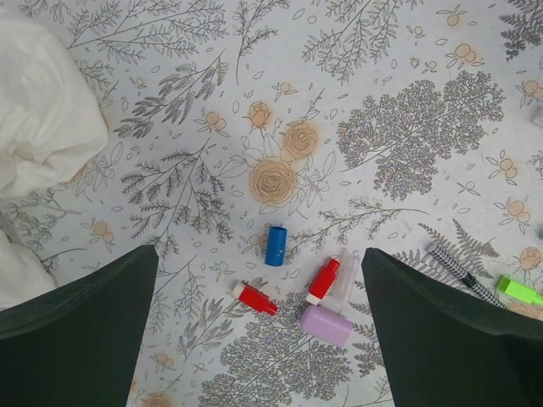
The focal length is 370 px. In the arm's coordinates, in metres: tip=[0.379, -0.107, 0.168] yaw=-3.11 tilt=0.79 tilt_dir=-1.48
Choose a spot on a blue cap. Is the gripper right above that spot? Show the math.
Blue cap: pixel (278, 232)
Spot straight below the gripper: (274, 212)
Offset right in the image ≈ 0.005 m
Offset up in the image ≈ -0.014 m
Image right, in the arm's axes = (cos(yaw), sin(yaw)) = (cos(-3.11), sin(-3.11)) = (-1.000, -0.032)
Image up, in the arm's axes = (-sin(yaw), cos(yaw)) = (0.032, -1.000)
Move = offset right · image right + offset up · image up = 0.005 · (-1.000, -0.032) + (-0.014) · (0.032, -1.000) = (-0.005, 0.014) m
Goal = tip + move = (0.379, -0.107) + (-0.005, 0.014) = (0.374, -0.093) m
Distance to move = √((-0.005)² + 0.014²) = 0.015 m
Lined up (within 0.02 m)? 0.015 < 0.02, so yes
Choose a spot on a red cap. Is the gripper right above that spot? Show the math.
Red cap: pixel (245, 292)
Spot straight below the gripper: (274, 212)
Offset right in the image ≈ -0.023 m
Offset up in the image ≈ -0.067 m
Image right, in the arm's axes = (cos(yaw), sin(yaw)) = (cos(-3.11), sin(-3.11)) = (-1.000, -0.032)
Image up, in the arm's axes = (-sin(yaw), cos(yaw)) = (0.032, -1.000)
Move = offset right · image right + offset up · image up = -0.023 · (-1.000, -0.032) + (-0.067) · (0.032, -1.000) = (0.021, 0.068) m
Goal = tip + move = (0.379, -0.107) + (0.021, 0.068) = (0.400, -0.039) m
Distance to move = √(0.021² + 0.068²) = 0.071 m
Lined up (within 0.02 m)? 0.071 ≥ 0.02, so no
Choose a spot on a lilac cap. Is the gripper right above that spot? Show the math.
Lilac cap: pixel (323, 324)
Spot straight below the gripper: (274, 212)
Offset right in the image ≈ 0.041 m
Offset up in the image ≈ -0.089 m
Image right, in the arm's axes = (cos(yaw), sin(yaw)) = (cos(-3.11), sin(-3.11)) = (-1.000, -0.032)
Image up, in the arm's axes = (-sin(yaw), cos(yaw)) = (0.032, -1.000)
Move = offset right · image right + offset up · image up = 0.041 · (-1.000, -0.032) + (-0.089) · (0.032, -1.000) = (-0.044, 0.088) m
Goal = tip + move = (0.379, -0.107) + (-0.044, 0.088) = (0.335, -0.019) m
Distance to move = √((-0.044)² + 0.088²) = 0.098 m
Lined up (within 0.02 m)? 0.098 ≥ 0.02, so no
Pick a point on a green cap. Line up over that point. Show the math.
Green cap: pixel (511, 287)
Spot straight below the gripper: (274, 212)
Offset right in the image ≈ 0.191 m
Offset up in the image ≈ -0.056 m
Image right, in the arm's axes = (cos(yaw), sin(yaw)) = (cos(-3.11), sin(-3.11)) = (-1.000, -0.032)
Image up, in the arm's axes = (-sin(yaw), cos(yaw)) = (0.032, -1.000)
Move = offset right · image right + offset up · image up = 0.191 · (-1.000, -0.032) + (-0.056) · (0.032, -1.000) = (-0.193, 0.050) m
Goal = tip + move = (0.379, -0.107) + (-0.193, 0.050) = (0.186, -0.057) m
Distance to move = √((-0.193)² + 0.050²) = 0.199 m
Already lined up (within 0.02 m)? 0.199 ≥ 0.02, so no
